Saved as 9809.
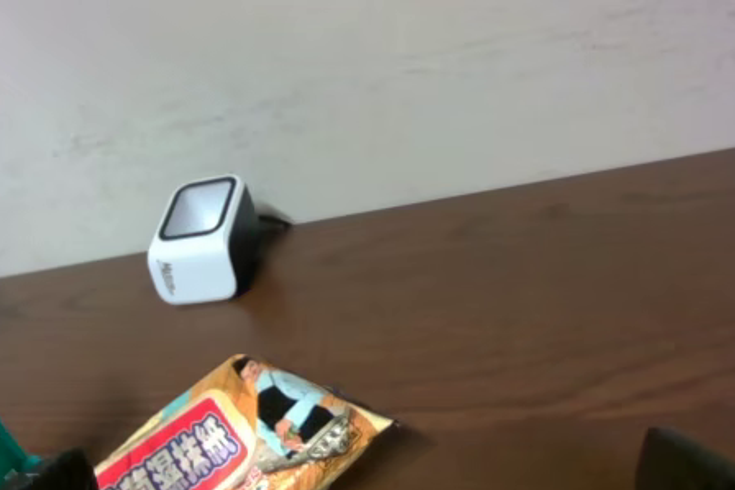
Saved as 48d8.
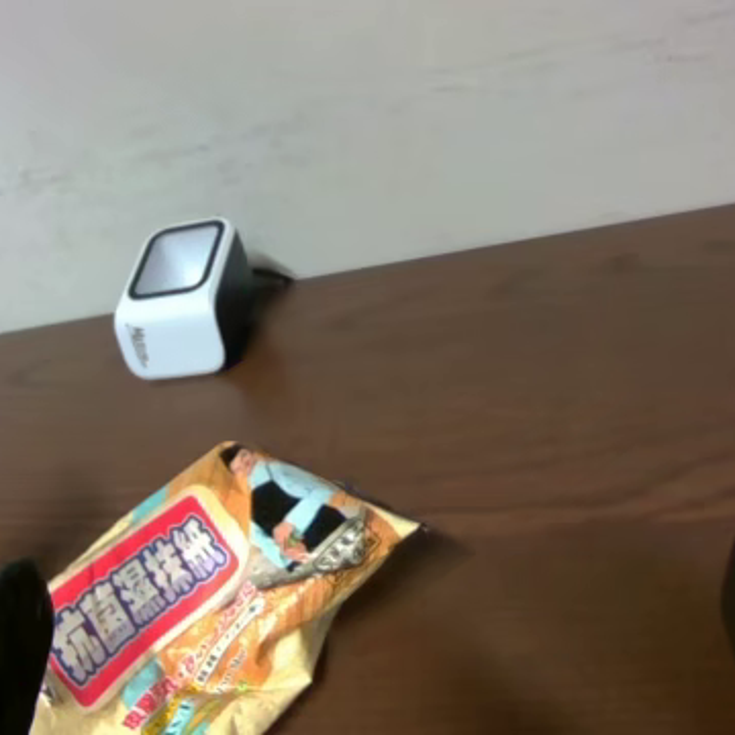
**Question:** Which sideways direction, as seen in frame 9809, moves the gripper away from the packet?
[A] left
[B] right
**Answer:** [B] right

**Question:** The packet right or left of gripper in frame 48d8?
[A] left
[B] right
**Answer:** [A] left

